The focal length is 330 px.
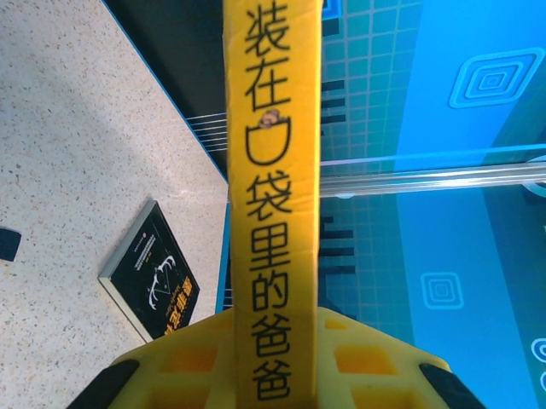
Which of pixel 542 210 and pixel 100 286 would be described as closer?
pixel 100 286

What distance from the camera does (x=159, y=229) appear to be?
19.28 inches

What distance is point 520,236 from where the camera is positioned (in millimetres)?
694

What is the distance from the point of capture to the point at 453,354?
63.4 cm

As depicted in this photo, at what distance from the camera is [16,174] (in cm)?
29.2

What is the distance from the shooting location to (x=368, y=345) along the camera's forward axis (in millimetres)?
69

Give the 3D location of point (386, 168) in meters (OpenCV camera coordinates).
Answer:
(0.268, -0.085, 0.785)

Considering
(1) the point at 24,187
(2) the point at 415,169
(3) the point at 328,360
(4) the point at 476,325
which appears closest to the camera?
(3) the point at 328,360

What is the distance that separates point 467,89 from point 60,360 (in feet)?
2.253

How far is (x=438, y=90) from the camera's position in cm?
56.6

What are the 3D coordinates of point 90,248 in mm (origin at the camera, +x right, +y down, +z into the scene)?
(-206, 50, 373)

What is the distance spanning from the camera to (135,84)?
47.6cm

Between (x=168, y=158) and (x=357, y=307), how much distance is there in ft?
1.615

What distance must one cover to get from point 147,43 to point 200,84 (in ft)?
0.345

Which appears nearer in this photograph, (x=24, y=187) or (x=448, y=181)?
(x=24, y=187)

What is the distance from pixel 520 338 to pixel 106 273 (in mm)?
724

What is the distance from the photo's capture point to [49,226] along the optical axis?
322 mm

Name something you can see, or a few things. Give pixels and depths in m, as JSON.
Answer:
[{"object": "yellow book", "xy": [272, 169], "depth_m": 0.049}, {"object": "black book", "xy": [152, 283], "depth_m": 0.463}]
